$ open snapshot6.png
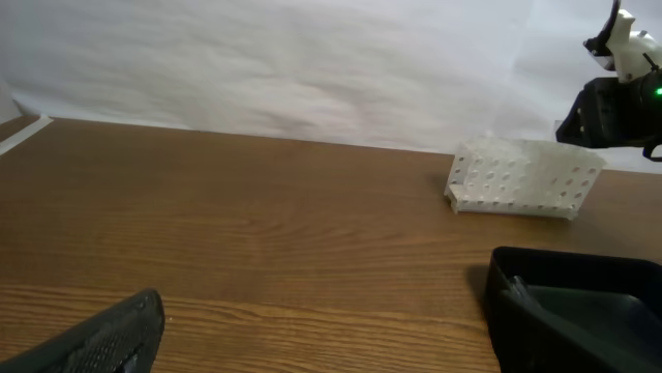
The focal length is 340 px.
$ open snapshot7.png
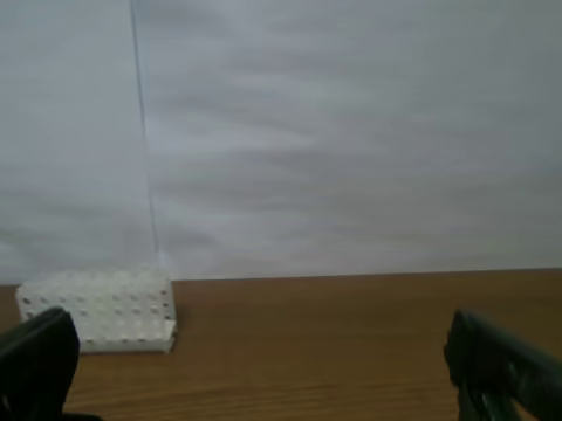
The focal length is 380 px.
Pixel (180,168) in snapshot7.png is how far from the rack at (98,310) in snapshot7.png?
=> ~25.0 centimetres
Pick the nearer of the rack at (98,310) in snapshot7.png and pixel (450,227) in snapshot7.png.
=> Pretty sure it's the rack at (98,310) in snapshot7.png.
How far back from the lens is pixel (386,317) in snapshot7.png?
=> 54.7 centimetres.
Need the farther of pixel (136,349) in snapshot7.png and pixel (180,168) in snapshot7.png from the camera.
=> Probably pixel (180,168) in snapshot7.png.
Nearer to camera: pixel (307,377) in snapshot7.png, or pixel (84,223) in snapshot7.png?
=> Pixel (307,377) in snapshot7.png.
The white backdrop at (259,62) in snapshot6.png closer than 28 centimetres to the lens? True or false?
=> false
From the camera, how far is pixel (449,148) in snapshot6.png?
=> Looks like 63.4 centimetres.
